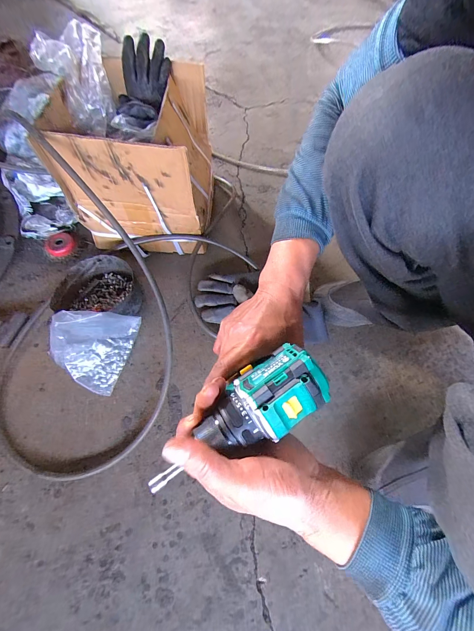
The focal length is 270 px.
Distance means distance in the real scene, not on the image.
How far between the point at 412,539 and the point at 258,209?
69.5 cm

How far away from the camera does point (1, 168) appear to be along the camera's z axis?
59.3cm

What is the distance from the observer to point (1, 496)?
43.3cm

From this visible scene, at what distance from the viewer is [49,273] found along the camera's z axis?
620mm

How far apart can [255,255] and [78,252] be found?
415 millimetres

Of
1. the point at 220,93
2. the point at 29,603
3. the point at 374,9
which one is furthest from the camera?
the point at 374,9

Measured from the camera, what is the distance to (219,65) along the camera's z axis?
1.016 meters

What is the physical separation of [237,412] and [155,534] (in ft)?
1.097

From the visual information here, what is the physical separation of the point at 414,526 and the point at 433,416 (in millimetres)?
350

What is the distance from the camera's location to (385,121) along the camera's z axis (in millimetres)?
193

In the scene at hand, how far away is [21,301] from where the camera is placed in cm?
59.0

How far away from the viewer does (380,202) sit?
23.0 centimetres

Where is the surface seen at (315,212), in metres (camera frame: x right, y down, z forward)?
(0.092, -0.121, 0.322)

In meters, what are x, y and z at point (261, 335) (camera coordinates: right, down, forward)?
(0.026, 0.021, 0.290)

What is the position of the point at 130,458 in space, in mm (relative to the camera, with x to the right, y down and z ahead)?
(-180, 242, 462)

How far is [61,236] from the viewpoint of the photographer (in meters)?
0.622

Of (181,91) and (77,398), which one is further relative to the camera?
(181,91)

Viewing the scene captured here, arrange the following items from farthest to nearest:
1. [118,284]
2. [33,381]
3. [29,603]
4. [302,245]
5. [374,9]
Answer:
[374,9] → [118,284] → [33,381] → [29,603] → [302,245]

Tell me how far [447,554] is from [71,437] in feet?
1.712

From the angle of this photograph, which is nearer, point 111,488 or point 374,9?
point 111,488

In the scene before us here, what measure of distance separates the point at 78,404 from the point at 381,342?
606 mm

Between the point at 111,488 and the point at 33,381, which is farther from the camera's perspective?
the point at 33,381

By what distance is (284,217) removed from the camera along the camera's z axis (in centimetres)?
34.0
